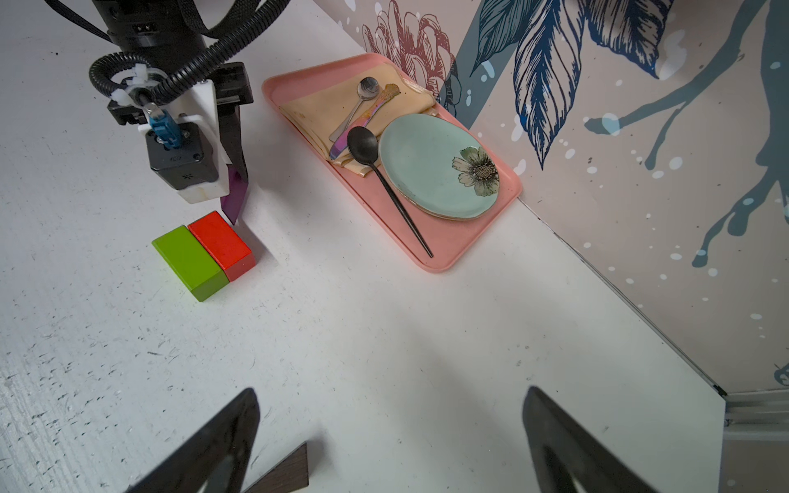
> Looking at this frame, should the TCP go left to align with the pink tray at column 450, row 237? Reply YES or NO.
NO
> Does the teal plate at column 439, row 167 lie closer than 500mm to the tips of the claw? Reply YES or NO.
YES
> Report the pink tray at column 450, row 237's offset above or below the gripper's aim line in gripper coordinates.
77mm down
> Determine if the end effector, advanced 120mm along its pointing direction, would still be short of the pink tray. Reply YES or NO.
YES
